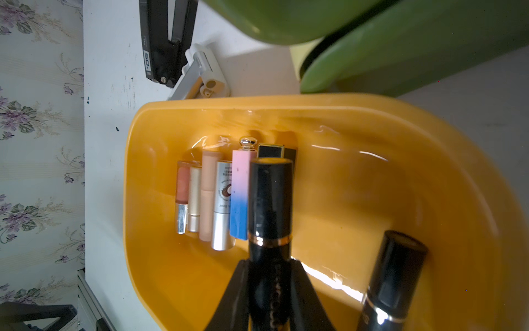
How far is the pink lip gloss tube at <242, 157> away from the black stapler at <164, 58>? 6.0 inches
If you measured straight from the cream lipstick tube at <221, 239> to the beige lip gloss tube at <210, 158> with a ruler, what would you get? 2.7 inches
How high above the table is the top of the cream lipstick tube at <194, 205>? 0.8 inches
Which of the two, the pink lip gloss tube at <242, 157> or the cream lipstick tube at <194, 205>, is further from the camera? the cream lipstick tube
